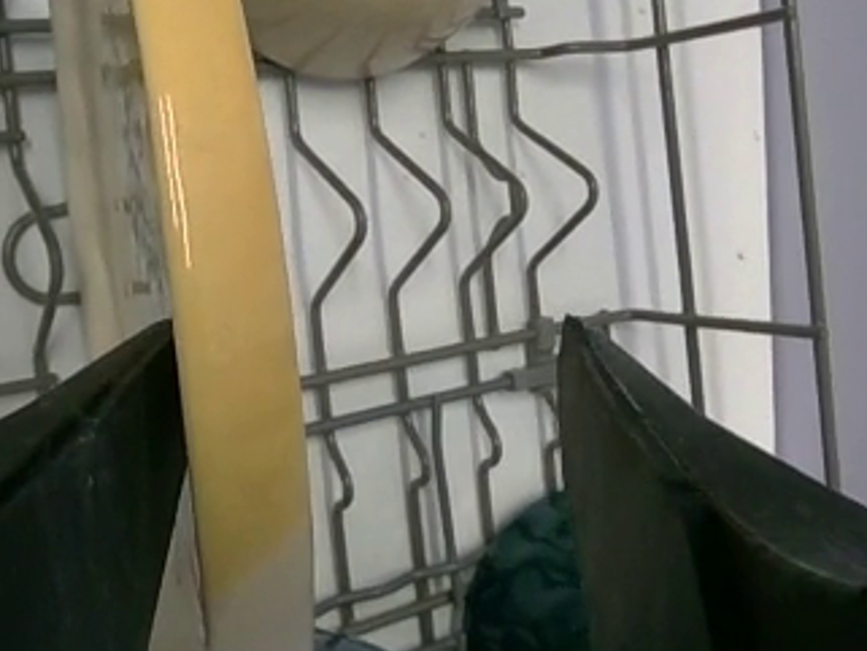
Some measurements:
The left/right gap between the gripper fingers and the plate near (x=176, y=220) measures 2.0 cm left.
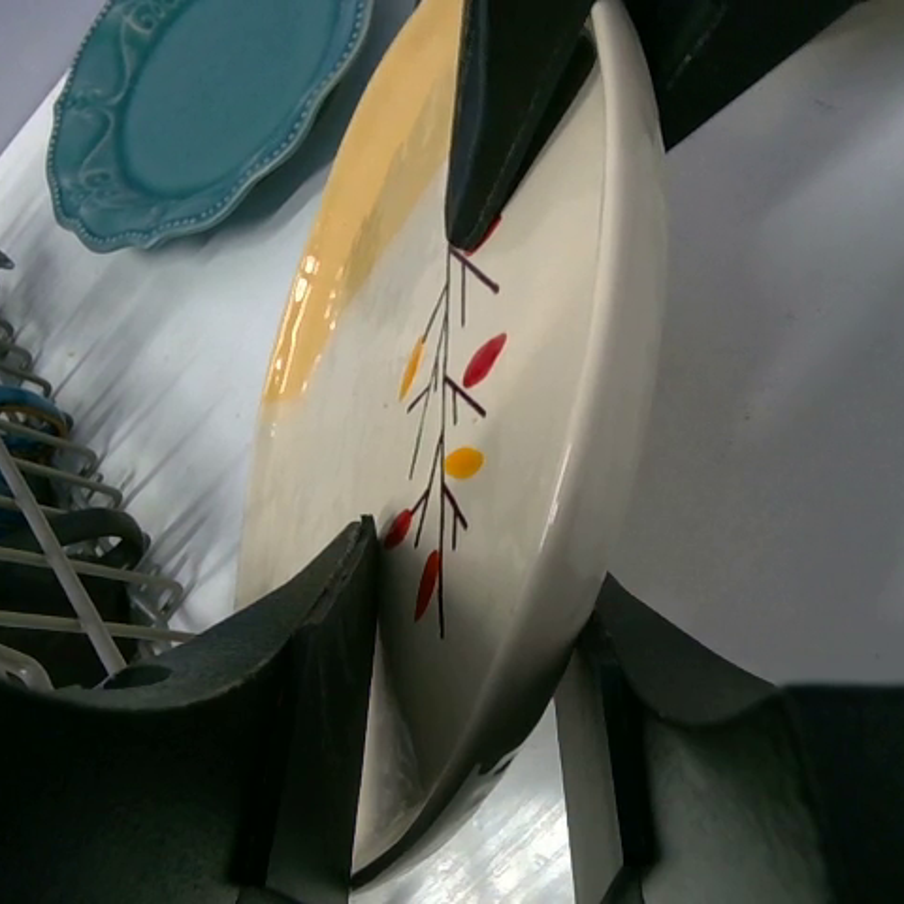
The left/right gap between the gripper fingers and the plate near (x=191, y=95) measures 14.6 cm left.
